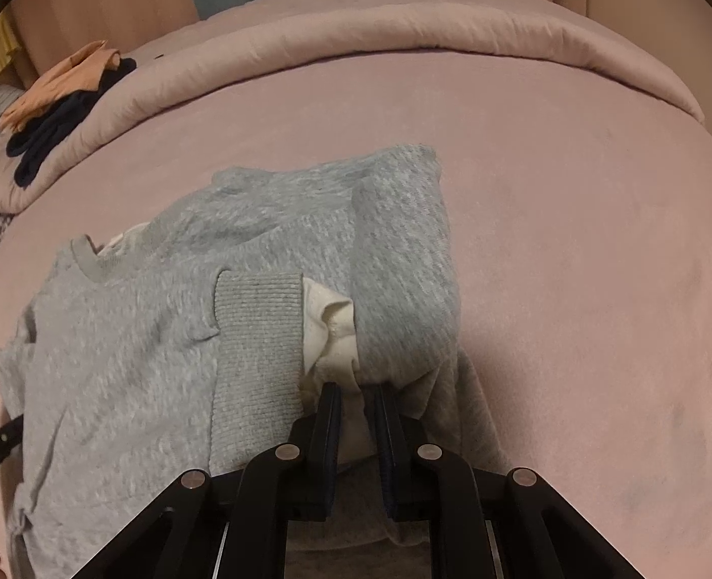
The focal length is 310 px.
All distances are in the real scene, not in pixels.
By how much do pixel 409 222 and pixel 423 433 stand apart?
74 millimetres

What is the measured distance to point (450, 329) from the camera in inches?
4.00

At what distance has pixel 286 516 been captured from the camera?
5.9 centimetres

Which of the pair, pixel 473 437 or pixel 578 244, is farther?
pixel 578 244

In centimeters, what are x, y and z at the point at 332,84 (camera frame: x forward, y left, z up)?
(28.1, 2.5, 22.0)

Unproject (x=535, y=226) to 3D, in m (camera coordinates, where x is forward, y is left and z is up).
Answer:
(0.150, -0.099, 0.037)

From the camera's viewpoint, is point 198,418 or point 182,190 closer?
point 198,418

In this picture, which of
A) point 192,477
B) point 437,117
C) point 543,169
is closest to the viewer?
point 192,477

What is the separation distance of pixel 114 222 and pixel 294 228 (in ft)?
0.699

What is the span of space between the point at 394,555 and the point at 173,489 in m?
0.078

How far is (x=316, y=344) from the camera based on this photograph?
11.5 centimetres

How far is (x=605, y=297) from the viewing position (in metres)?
0.121

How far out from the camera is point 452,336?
0.102 meters

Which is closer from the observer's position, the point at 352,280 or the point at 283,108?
the point at 352,280

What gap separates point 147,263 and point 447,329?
0.561 ft

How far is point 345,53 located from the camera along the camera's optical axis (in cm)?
32.1

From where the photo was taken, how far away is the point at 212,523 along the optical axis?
0.178 feet

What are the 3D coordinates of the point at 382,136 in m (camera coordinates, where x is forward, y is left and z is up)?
(0.210, -0.019, 0.113)

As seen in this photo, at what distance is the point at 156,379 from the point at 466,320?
142mm

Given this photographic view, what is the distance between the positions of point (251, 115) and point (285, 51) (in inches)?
5.14

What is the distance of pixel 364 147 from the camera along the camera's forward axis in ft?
0.674

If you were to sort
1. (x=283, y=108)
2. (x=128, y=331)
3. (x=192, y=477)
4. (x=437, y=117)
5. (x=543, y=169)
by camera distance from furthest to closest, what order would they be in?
(x=283, y=108) → (x=437, y=117) → (x=543, y=169) → (x=128, y=331) → (x=192, y=477)

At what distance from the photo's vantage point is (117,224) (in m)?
0.218
